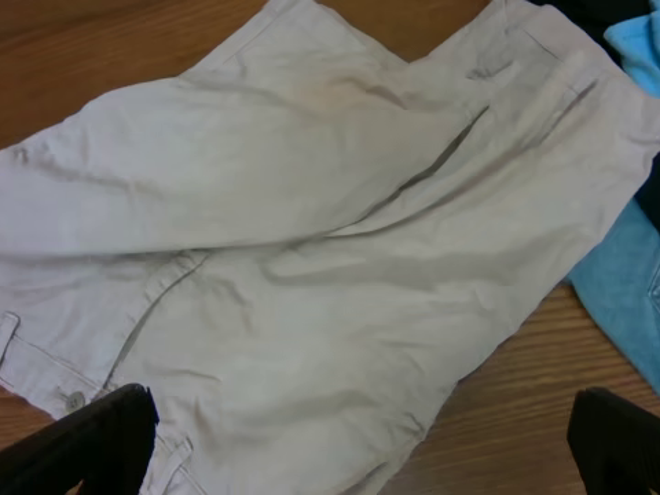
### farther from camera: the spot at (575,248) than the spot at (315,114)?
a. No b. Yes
a.

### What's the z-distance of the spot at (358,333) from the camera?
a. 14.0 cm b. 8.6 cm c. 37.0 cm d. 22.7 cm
c.

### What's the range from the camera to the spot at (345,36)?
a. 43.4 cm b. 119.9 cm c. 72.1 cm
a.

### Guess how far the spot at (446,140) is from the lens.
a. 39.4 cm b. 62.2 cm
a.

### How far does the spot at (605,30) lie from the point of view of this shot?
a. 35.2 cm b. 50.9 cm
a.

